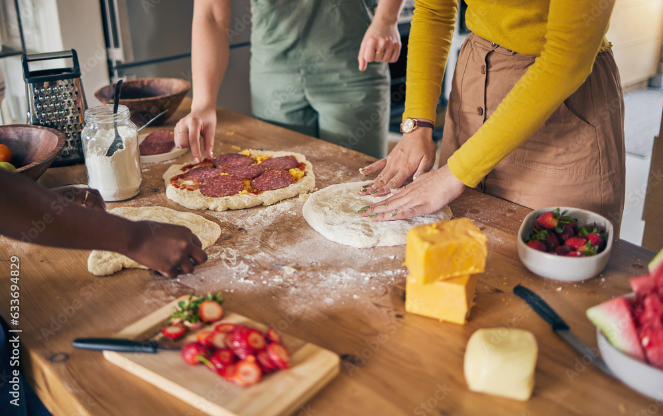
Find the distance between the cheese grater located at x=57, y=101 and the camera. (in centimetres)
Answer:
138.1 cm
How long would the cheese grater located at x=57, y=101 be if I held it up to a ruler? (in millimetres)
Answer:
227 mm
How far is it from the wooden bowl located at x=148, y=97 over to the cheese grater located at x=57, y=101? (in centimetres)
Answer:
29.7 cm
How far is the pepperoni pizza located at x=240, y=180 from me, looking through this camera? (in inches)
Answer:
52.7 in
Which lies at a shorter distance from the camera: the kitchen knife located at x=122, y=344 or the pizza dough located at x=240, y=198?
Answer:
the kitchen knife
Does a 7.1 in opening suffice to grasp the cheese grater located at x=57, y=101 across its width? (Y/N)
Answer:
Y
